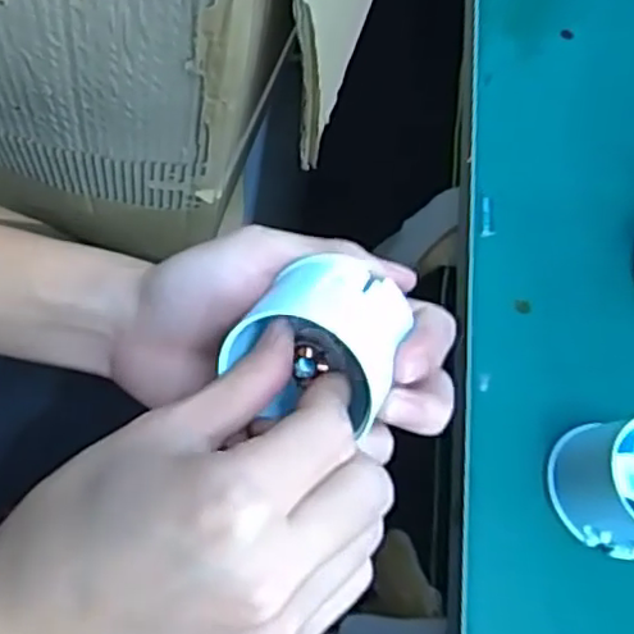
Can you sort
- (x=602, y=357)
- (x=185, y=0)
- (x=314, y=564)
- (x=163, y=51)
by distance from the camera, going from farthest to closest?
(x=602, y=357)
(x=163, y=51)
(x=185, y=0)
(x=314, y=564)

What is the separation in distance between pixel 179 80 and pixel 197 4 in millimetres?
66

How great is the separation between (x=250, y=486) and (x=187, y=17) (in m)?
0.221

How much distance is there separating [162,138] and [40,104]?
0.247 feet

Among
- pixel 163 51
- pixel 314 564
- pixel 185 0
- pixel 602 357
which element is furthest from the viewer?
pixel 602 357

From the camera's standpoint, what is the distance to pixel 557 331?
1.336 feet

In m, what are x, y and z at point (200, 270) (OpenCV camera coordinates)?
(-0.046, -0.018, 0.287)

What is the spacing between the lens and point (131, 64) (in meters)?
0.363

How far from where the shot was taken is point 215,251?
0.286 m

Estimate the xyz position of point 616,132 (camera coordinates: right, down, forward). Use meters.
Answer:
(0.158, -0.104, 0.451)

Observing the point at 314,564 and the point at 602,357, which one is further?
the point at 602,357

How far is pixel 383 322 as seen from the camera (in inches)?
10.73

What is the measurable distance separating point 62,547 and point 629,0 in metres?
0.441

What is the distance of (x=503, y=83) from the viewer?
0.446m

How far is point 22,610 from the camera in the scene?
0.217m

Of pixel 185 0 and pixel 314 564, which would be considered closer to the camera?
pixel 314 564

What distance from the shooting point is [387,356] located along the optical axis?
270 millimetres

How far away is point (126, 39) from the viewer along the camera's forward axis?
343mm

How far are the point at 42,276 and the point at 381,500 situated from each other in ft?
0.555

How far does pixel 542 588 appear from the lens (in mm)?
372

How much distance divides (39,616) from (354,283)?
5.67 inches

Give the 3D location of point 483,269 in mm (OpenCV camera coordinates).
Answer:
(79, -26, 411)
